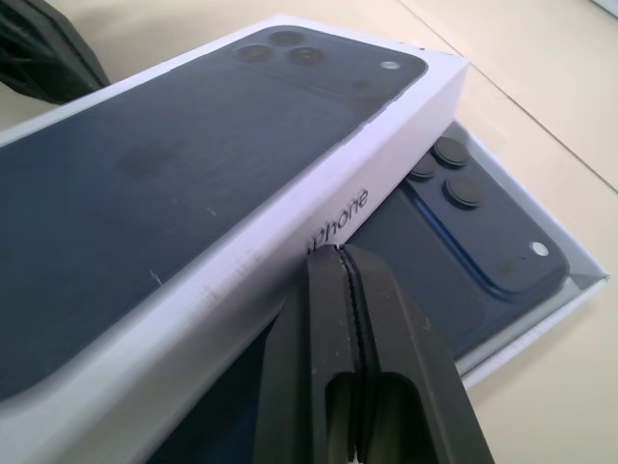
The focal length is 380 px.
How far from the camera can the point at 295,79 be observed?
0.429 ft

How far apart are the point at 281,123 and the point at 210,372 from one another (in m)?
0.070

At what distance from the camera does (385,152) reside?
0.107 m

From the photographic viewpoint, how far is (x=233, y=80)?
13.2cm

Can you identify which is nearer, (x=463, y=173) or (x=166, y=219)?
(x=166, y=219)

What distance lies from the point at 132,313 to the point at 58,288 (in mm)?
18

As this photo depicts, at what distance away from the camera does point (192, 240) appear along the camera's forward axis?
0.082m

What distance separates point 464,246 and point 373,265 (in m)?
0.059

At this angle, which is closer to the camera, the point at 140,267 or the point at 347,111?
the point at 140,267

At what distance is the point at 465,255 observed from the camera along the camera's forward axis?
0.396 feet

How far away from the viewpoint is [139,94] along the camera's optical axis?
126mm

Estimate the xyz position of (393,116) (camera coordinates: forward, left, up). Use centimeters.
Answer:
(11.2, -2.6, 3.4)

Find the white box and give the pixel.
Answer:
[543, 317]

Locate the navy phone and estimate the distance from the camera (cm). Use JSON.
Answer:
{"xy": [463, 217], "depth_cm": 13.3}

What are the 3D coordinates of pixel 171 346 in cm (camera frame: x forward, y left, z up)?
(6.9, 2.4, -2.1)

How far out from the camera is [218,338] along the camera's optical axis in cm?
8.0

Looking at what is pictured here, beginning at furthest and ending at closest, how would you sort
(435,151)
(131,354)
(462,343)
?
(435,151) > (462,343) > (131,354)

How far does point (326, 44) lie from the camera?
153 mm

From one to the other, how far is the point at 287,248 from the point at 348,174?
25 mm
